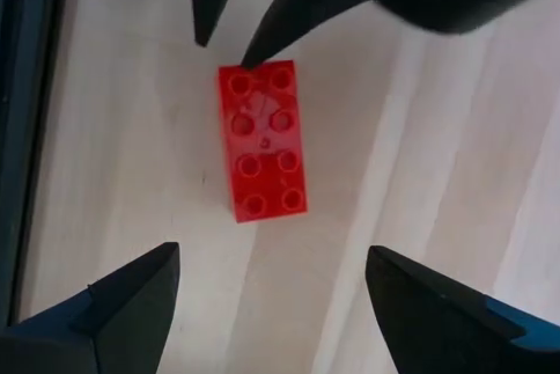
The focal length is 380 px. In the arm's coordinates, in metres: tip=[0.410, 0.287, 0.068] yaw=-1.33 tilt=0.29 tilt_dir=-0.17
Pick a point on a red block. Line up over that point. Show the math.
Red block: at (262, 130)
Where the gripper would land: (246, 225)
Offset right in the image ≈ 0.004 m
Offset up in the image ≈ 0.042 m
Image right, in the arm's axes = (cos(yaw), sin(yaw)) = (cos(-1.33), sin(-1.33)) = (0.238, -0.971)
Image up, in the arm's axes = (-sin(yaw), cos(yaw)) = (0.971, 0.238)
Move = offset right × image right + offset up × image up = 0.004 × (0.238, -0.971) + 0.042 × (0.971, 0.238) = (0.042, 0.006) m
Goal = tip + move = (0.410, 0.287) + (0.042, 0.006) = (0.452, 0.293) m
Length of the move = √(0.042² + 0.006²) = 0.042 m
Lined up before the move (within 0.02 m)? 0.042 ≥ 0.02, so no
